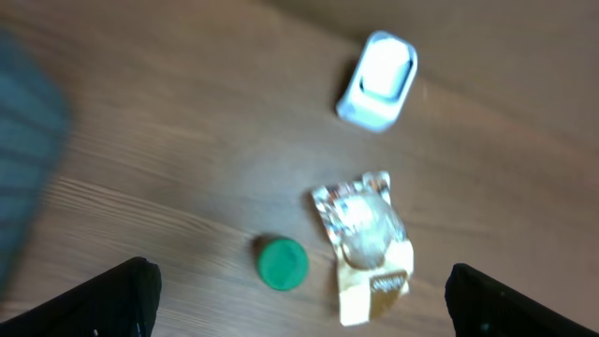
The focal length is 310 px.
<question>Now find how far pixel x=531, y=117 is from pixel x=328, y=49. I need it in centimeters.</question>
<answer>46.0</answer>
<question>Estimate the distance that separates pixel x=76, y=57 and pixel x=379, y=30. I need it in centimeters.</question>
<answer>51.0</answer>
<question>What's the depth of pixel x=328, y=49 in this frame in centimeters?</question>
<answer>54.7</answer>
